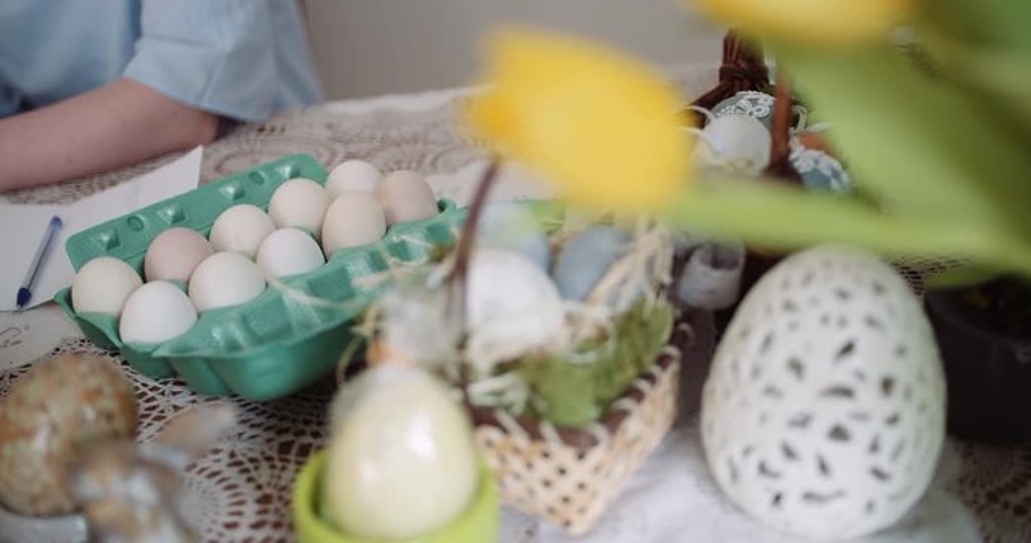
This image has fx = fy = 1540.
- What is the distance between the green egg carton at x=269, y=320 and the blue pen at x=38, y=261, measured point to point (m)?
- 0.296 meters.
- What is the distance between the decorated easter egg at x=587, y=260 and the white egg at x=509, y=306, measured point to point (m)?
- 0.060 meters.
- What is the distance between the spot at x=968, y=293 and the wicker basket at x=580, y=453, measured point to point (m)?
- 0.251 meters.
- What is the distance between the spot at x=1000, y=124 and the spot at x=886, y=168, measured point to point (m)?
- 0.062 meters.
- How far off is the decorated easter egg at x=587, y=260 from whoever took this picture (m)?
- 0.842 meters.
- Distance of the green egg carton from the lens (m)?
- 0.993 meters.
- So how much further back is the blue pen at x=38, y=261 than the white egg at x=509, y=306, then (m)?
- 0.390 meters.
- Verify: the spot at x=886, y=168 has smaller depth from the camera than the spot at x=968, y=293. (yes/no)
- Yes.
